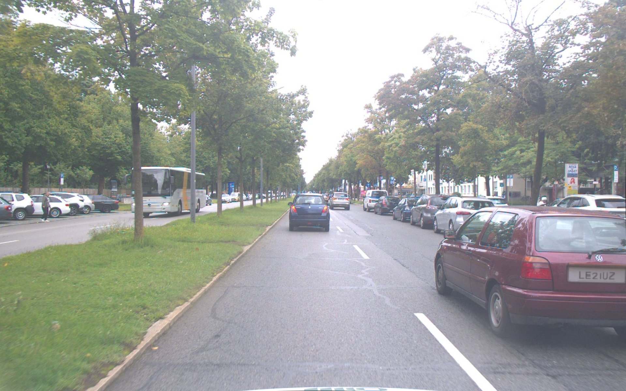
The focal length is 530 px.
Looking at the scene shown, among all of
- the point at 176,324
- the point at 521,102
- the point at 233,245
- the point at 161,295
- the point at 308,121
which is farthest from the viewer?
the point at 308,121

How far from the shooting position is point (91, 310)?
235 inches

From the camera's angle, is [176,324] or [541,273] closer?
[541,273]

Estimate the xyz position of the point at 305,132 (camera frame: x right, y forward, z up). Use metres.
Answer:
(-0.97, 39.92, 4.34)

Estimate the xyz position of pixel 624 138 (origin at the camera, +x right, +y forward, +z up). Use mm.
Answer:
(7247, 12460, 1211)

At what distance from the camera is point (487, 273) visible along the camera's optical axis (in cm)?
615

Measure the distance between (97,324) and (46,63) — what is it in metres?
6.91

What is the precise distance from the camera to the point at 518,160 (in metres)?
56.7

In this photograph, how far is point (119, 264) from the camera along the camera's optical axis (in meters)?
9.60

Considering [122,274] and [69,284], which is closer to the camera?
[69,284]

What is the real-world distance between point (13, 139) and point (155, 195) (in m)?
8.65

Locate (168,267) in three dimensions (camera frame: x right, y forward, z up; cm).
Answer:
(-264, 925, -127)

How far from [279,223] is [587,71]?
1528 centimetres

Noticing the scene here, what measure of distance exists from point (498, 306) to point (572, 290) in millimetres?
1412

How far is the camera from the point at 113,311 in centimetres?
599

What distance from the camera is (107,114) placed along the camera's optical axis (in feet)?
190

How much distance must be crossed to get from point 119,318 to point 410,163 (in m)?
37.1

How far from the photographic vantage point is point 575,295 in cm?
438

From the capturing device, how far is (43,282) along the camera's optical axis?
7.96 m

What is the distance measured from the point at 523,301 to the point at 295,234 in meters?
14.7

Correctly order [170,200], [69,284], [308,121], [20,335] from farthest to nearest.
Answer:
1. [308,121]
2. [170,200]
3. [69,284]
4. [20,335]

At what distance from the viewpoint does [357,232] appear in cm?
2091

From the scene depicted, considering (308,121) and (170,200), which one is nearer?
(170,200)
